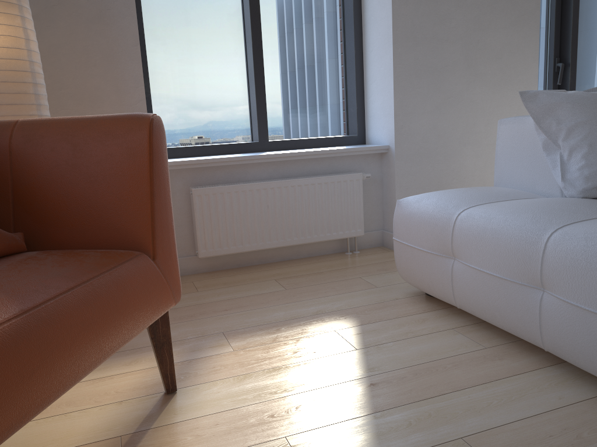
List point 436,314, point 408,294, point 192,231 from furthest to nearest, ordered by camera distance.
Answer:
point 192,231
point 408,294
point 436,314

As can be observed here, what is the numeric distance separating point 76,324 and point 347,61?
8.42 feet

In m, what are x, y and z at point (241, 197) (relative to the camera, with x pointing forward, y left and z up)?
(2.65, 0.29, 0.13)

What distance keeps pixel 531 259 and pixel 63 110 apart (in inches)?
77.3

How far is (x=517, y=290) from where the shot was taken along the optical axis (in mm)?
1574

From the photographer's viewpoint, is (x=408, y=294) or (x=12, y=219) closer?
(x=12, y=219)

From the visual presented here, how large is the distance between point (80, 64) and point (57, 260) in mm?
1407

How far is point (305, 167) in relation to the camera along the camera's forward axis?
2.86m

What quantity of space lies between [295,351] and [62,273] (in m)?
0.87

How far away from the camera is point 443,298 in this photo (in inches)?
77.9

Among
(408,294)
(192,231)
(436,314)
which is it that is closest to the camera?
(436,314)

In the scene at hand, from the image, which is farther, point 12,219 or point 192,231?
point 192,231

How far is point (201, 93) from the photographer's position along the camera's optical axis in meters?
2.91

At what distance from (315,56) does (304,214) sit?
3.32 ft

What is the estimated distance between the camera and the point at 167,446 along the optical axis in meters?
1.24

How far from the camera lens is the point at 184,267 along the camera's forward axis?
270 centimetres

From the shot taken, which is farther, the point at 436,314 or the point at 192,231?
the point at 192,231

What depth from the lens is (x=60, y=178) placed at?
135cm

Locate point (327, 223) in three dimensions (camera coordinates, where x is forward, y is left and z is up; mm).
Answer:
(2843, -162, -2)

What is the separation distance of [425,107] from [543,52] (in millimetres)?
1424

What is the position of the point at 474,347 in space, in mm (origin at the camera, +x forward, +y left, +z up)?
(1680, -573, -403)

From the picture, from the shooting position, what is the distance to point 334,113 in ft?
10.5

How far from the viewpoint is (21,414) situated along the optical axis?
34.1 inches
